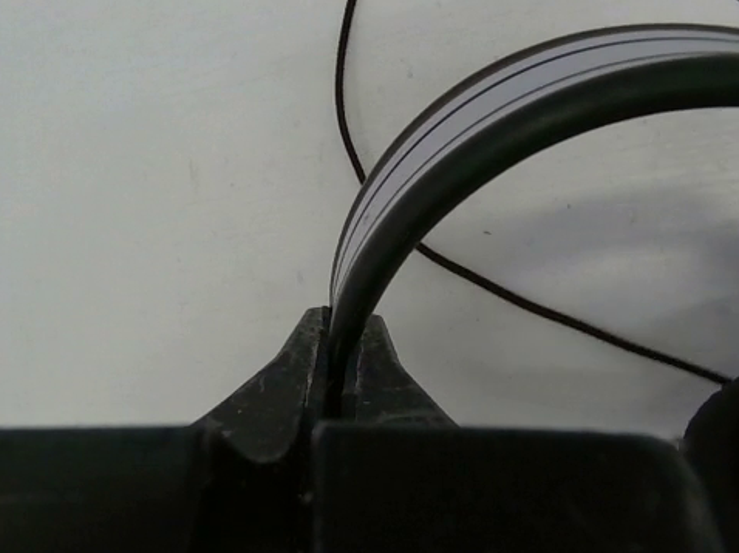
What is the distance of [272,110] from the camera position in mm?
330

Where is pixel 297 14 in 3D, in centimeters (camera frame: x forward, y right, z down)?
(32.3, -3.9, -14.2)

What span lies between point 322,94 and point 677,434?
9.16 inches

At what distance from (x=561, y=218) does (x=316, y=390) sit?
7.92 inches

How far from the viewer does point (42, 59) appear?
40.3 centimetres

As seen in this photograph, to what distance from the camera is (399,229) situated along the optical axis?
0.345 ft

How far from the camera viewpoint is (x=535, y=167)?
0.275 metres

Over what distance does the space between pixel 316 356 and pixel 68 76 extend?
1.207 ft

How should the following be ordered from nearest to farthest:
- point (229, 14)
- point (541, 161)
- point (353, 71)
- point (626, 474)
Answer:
point (626, 474) < point (541, 161) < point (353, 71) < point (229, 14)

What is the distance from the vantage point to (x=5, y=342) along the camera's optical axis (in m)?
0.420

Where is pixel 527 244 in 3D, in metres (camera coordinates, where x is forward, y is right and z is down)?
(0.277, 0.072, -0.015)

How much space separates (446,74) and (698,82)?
21.2 centimetres

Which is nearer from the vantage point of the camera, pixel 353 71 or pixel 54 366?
pixel 353 71

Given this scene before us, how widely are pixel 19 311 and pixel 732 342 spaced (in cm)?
42.2

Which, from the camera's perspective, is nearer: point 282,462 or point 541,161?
point 282,462

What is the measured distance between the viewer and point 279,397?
9.2cm

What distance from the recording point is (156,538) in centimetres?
3.8

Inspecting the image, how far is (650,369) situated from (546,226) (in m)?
0.075

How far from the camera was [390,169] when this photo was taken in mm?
125

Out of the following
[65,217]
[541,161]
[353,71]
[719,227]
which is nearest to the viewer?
[719,227]

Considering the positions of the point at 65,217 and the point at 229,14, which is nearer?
the point at 229,14

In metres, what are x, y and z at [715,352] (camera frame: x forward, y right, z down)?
(0.248, 0.142, 0.031)

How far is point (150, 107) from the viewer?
365 mm
